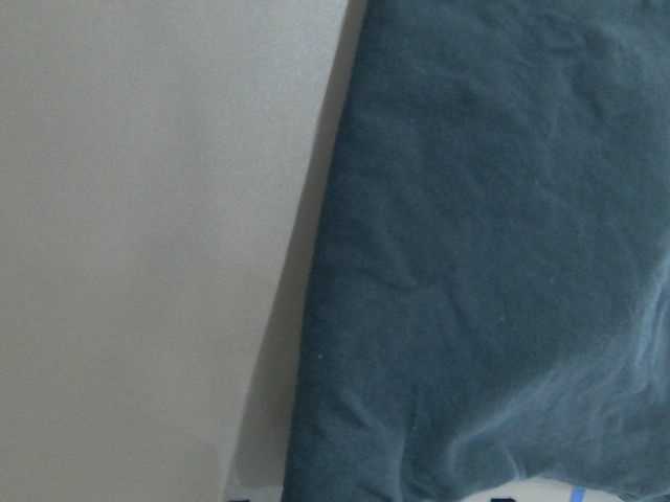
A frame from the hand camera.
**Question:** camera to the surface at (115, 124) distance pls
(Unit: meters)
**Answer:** 0.127 meters

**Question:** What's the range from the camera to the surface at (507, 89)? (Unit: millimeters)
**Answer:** 179 millimeters

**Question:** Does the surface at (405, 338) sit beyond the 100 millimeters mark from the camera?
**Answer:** yes

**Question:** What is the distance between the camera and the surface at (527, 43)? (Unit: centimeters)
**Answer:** 18.3 centimeters

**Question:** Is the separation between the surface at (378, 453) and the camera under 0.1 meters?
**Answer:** no

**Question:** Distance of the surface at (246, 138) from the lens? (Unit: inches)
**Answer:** 5.6 inches

